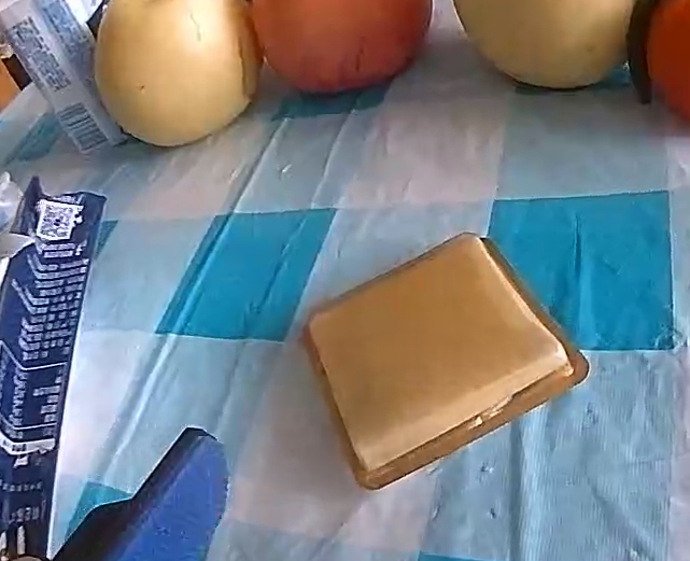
Tell which is farther away: the surface at (x=487, y=188) or the flat yellow packet at (x=438, y=376). Tell me briefly.
The surface at (x=487, y=188) is the more distant one.
So is the surface at (x=144, y=4) further from the camera than 100 millimetres, would you say?
Yes
Order the surface at (x=622, y=198) and the surface at (x=481, y=384) by distance to the camera: which is closest? Tell me briefly.
It's the surface at (x=481, y=384).
From this vantage point, how far off is the surface at (x=552, y=381) (millimeters)? Roughly is fine. Tell me briefly.
The camera is 149 millimetres from the surface at (x=552, y=381).
Guess how far the surface at (x=665, y=176) is from the lens. I need it in millimeters. Roughly is fine. Tell me briefly.
That's 183 millimetres.
Judge whether the surface at (x=1, y=349) lies more than 300 millimetres away from the camera.
No
need distance the surface at (x=1, y=349) to the surface at (x=144, y=4)
I need it in millimeters. Roughly is fine. Tell me briefly.
Roughly 160 millimetres.
Estimate the true distance between the surface at (x=665, y=176) and the flat yellow packet at (x=438, y=376). I need it in millimeters. Roughly is fine. Tell me briefly.
They're about 96 millimetres apart.
